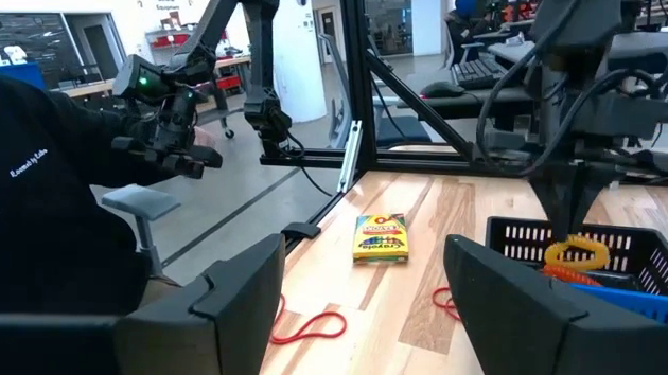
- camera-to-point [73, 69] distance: 423.0 cm
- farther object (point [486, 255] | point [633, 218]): Point [633, 218]
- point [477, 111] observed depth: 93.7 cm
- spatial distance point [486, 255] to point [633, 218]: 51.4 cm
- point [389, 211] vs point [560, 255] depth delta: 18.6 cm
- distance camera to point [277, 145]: 82.2 cm
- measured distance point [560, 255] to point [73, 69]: 543.2 cm
